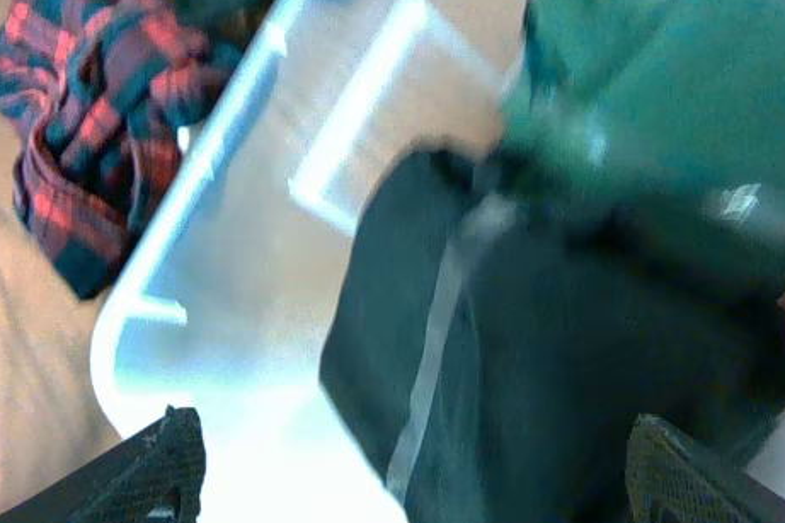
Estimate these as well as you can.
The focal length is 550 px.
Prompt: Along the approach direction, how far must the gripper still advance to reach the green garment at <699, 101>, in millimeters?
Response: 122 millimeters along the approach axis.

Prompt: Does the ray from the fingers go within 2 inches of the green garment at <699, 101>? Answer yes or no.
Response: No.

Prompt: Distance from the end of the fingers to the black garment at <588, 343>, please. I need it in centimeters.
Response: That's about 6.8 centimeters.

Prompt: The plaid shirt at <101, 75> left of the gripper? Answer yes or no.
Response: Yes.

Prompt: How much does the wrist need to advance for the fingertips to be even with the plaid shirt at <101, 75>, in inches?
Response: About 11.7 inches along the axis.

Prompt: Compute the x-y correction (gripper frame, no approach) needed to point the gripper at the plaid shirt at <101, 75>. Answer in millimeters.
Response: You'd move 205 millimeters to the left and 28 millimeters up.

